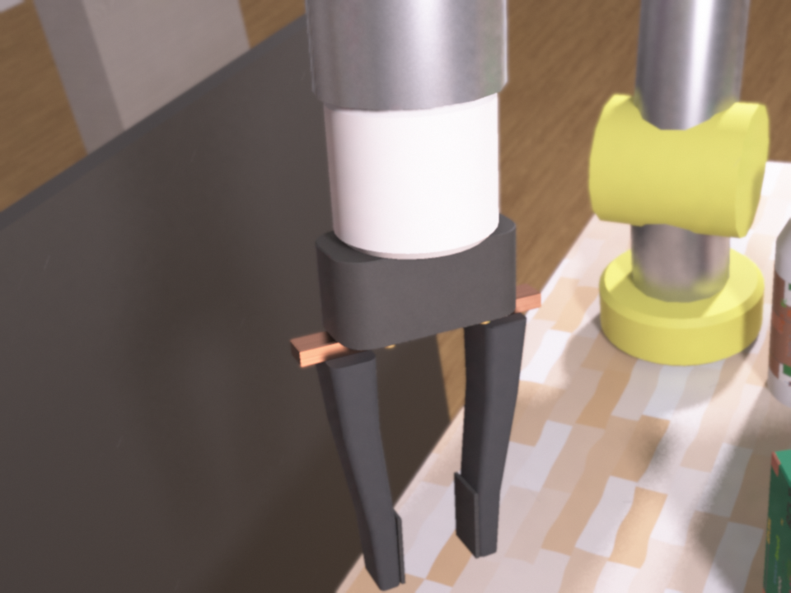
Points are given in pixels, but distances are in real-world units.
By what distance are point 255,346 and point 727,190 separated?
410 mm

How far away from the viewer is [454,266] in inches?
12.31

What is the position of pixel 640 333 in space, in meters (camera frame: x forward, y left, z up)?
(0.603, -0.147, -0.022)

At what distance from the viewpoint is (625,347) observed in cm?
61.9

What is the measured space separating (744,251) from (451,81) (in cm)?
48.2

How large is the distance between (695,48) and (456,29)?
0.307 m

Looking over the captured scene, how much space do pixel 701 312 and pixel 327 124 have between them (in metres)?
0.359

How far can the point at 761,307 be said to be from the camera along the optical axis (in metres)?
0.608

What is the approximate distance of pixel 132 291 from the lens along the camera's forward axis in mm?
679

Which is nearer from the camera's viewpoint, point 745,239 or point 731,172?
point 731,172

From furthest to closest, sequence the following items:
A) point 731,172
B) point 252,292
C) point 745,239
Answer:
point 252,292 > point 745,239 > point 731,172

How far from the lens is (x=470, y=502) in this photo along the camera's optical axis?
1.197 ft

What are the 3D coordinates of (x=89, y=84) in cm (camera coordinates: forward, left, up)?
(256.2, 77.8, 54.0)

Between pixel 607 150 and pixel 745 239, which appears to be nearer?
pixel 607 150

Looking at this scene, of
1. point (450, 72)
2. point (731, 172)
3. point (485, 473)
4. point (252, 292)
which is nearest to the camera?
point (450, 72)

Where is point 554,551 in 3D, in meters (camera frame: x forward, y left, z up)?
(0.504, -0.080, -0.128)

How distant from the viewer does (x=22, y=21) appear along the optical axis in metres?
5.001

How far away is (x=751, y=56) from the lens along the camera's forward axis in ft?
10.646

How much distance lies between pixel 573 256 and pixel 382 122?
18.36 inches

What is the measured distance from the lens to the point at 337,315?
31.2cm

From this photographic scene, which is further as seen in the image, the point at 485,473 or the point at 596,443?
the point at 596,443

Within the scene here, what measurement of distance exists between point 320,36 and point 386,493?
15.4 centimetres

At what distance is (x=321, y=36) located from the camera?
281 millimetres
